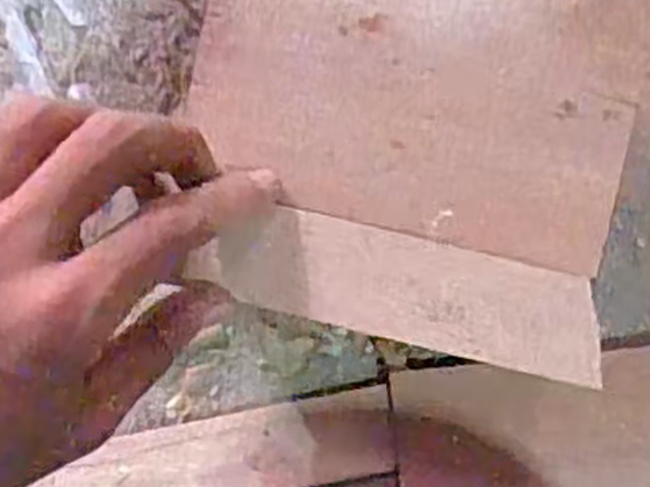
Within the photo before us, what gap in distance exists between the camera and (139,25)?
0.42 metres

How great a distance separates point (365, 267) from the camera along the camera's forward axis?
1.016 feet

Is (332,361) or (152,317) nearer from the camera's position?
(152,317)

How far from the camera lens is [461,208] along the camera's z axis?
307mm

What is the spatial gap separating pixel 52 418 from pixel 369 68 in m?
0.15

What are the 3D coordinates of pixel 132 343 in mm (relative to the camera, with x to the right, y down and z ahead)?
(-59, 31, 288)

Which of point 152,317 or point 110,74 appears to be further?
point 110,74

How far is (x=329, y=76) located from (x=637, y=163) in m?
0.14

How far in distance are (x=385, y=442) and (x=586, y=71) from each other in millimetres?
167

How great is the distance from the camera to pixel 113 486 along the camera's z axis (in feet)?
1.28

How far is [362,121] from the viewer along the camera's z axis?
31.4 cm

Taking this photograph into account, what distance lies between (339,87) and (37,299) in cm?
12.5

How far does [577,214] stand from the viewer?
0.30 meters

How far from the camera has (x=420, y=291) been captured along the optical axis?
0.31 meters

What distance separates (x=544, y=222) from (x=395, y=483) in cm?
13.7

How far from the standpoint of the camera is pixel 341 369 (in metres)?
0.39

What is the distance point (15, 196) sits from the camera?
0.26 meters

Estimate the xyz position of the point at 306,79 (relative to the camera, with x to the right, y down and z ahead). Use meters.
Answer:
(-0.006, -0.054, 0.316)

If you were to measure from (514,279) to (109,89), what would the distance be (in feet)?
0.68

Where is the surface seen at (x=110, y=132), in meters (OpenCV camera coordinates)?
(-0.059, -0.030, 0.266)
